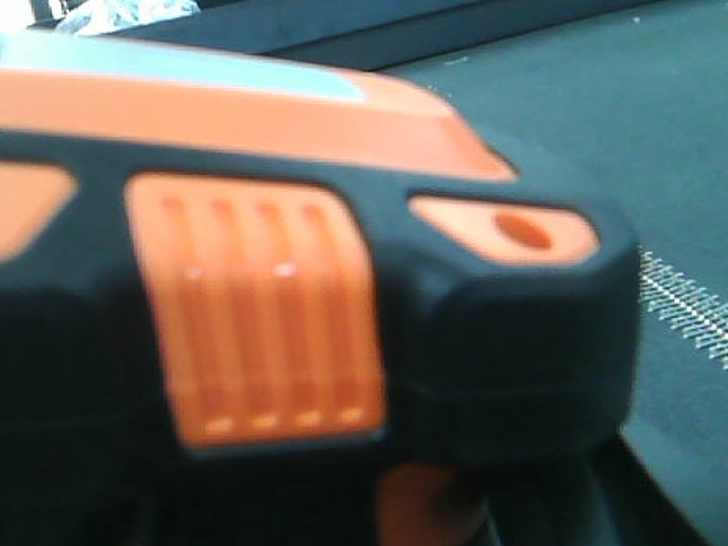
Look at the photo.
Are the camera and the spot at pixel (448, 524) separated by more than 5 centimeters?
Yes
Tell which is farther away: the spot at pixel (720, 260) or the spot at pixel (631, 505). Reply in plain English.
The spot at pixel (720, 260) sits farther back.
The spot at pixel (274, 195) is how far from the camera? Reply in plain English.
7 centimeters, roughly.
